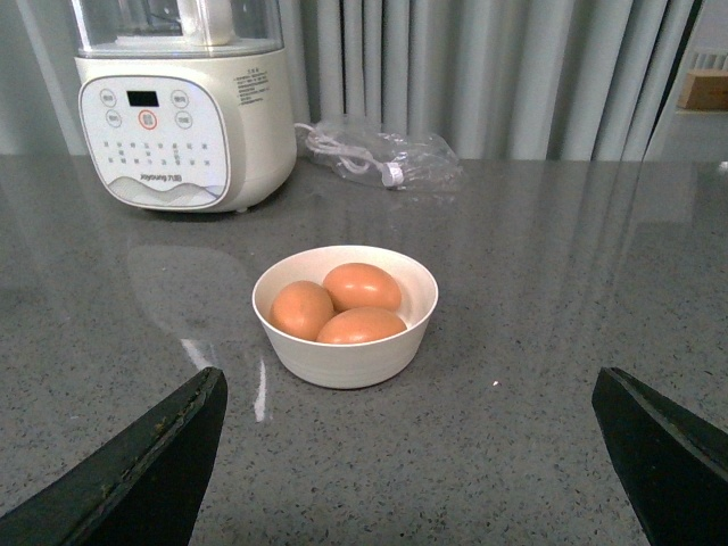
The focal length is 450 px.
L/R offset from the fingertips to the white bowl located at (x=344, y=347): 1.9 centimeters left
gripper lateral delta to the top egg: 1.0 centimeters left
depth of the white bowl: 24.2 centimeters
